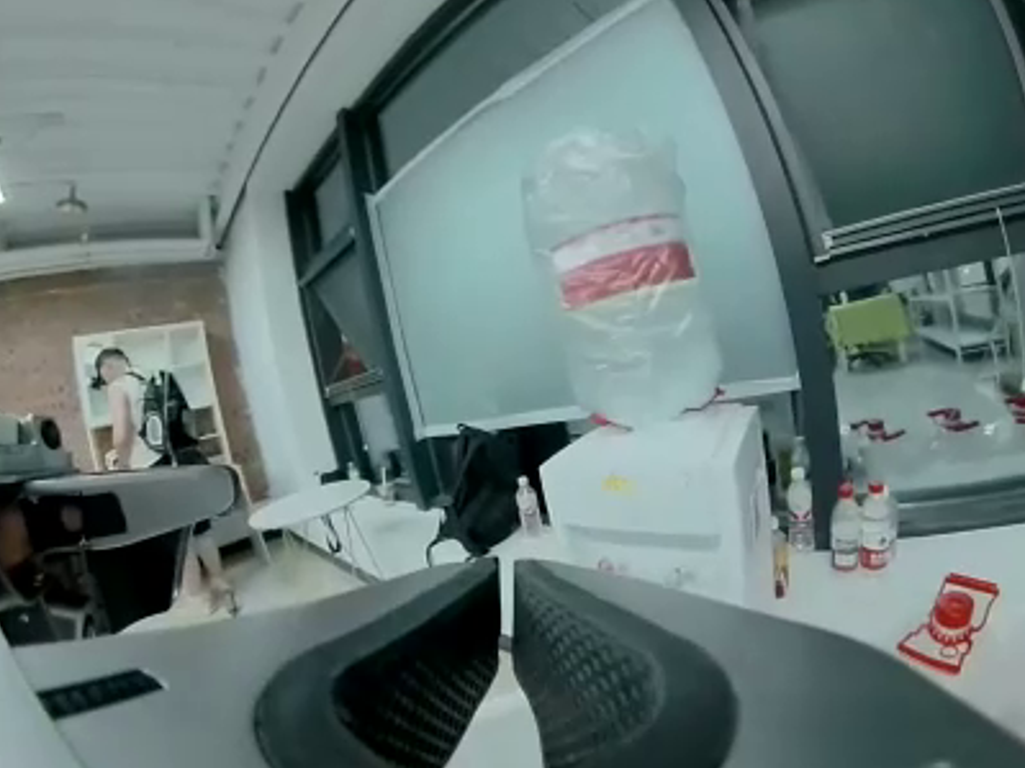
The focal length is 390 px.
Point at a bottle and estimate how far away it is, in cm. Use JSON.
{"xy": [802, 538], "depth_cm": 87.1}
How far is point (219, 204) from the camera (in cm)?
284.1
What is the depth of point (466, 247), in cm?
162.4
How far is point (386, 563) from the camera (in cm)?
179.4
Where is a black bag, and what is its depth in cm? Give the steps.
Location: (484, 514)
Edge pixels: (453, 494), (517, 511)
Span in pixels = √((517 - 453)² + (511 - 494)²) = 66 px
Physical span ≈ 25.4 cm
Depth = focal length · physical span / span in pixels = 390 · 25.4 / 66 = 150.1 cm
